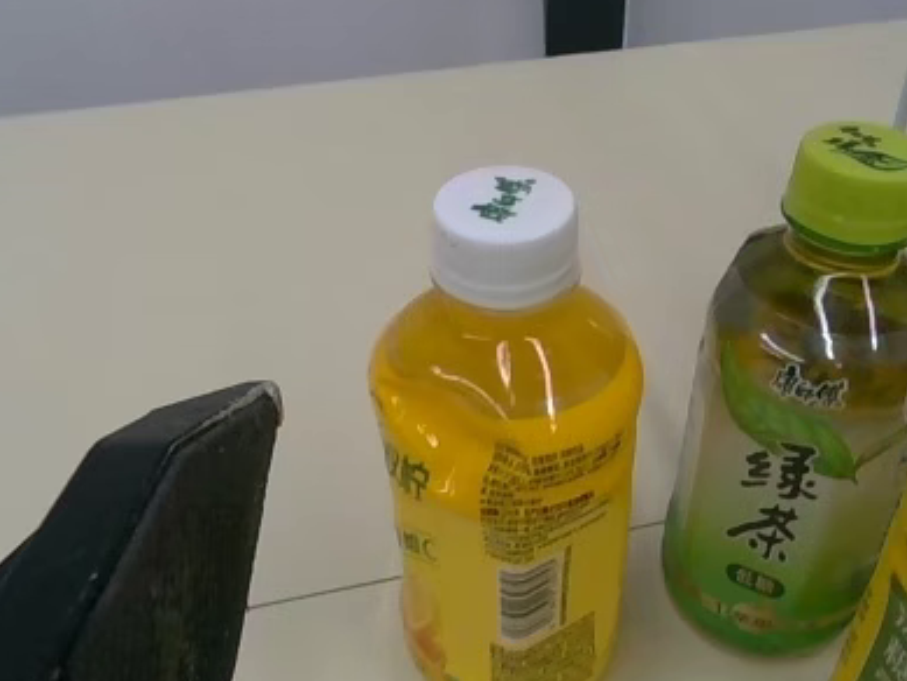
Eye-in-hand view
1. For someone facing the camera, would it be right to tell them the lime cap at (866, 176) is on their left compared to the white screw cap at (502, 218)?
yes
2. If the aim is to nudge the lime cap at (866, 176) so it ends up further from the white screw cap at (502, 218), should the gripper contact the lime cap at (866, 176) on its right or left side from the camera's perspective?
left
